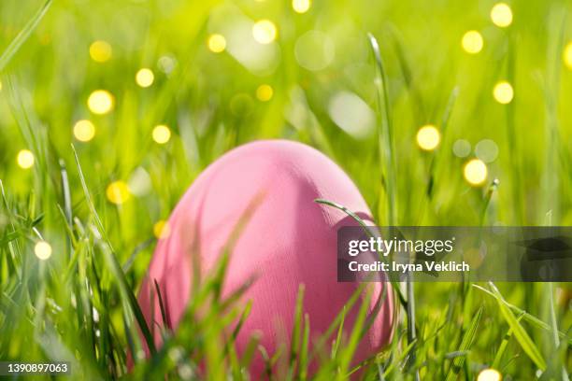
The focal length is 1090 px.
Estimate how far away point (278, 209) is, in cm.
18.7
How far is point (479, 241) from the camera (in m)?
0.215
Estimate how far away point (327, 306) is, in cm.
18.3
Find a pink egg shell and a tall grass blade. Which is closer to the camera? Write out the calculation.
Pink egg shell: at (266, 245), depth ≈ 18.4 cm
Tall grass blade: at (384, 133), depth ≈ 20.9 cm
Comparison: 18.4 < 20.9
Closer to the camera: pink egg shell
